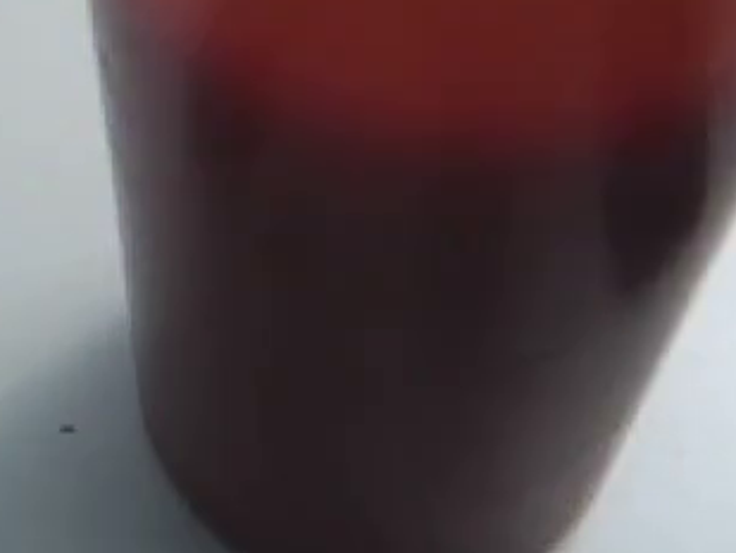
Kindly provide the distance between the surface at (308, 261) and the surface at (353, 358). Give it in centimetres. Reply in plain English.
approx 1.4 cm
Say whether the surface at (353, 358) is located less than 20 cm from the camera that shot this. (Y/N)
Y.
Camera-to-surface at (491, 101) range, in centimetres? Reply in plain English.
Maybe 8.1 cm.
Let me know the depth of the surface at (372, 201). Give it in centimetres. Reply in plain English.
Maybe 9.1 cm.
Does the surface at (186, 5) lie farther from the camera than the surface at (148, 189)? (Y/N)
N.
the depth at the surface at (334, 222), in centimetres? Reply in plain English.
9.4 cm.
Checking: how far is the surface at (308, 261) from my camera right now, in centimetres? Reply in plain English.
Around 9.9 cm.
